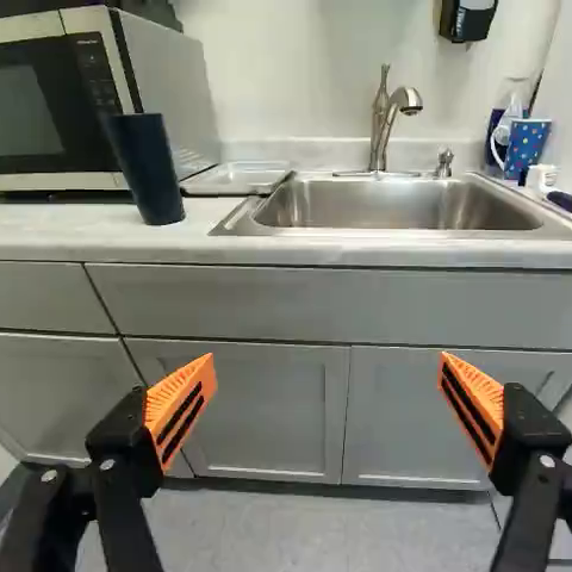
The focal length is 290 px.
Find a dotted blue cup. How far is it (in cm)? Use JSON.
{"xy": [529, 134], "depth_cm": 71.0}
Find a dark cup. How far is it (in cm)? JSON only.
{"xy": [137, 136], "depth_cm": 42.8}
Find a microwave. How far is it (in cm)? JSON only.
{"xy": [25, 86], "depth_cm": 50.6}
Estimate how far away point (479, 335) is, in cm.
52.2
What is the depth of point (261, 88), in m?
0.849
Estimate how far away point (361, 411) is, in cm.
66.2
